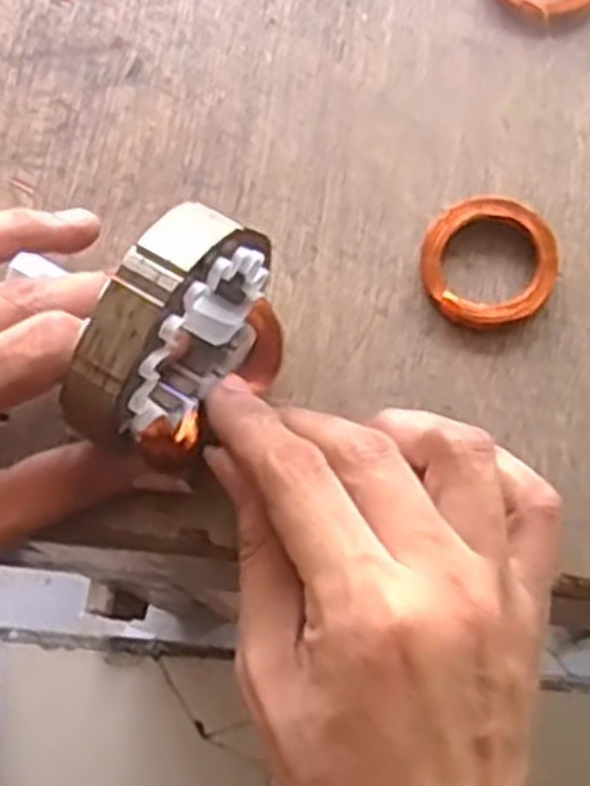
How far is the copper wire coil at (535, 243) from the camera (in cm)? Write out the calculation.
Endpoints: (418, 263), (559, 263)
Real span ≈ 4.7 cm
Span in pixels = 559 - 418 = 141 px
Focal length ≈ 980 px
Depth = focal length · real span / span in pixels = 980 · 4.7 / 141 = 32.7 cm
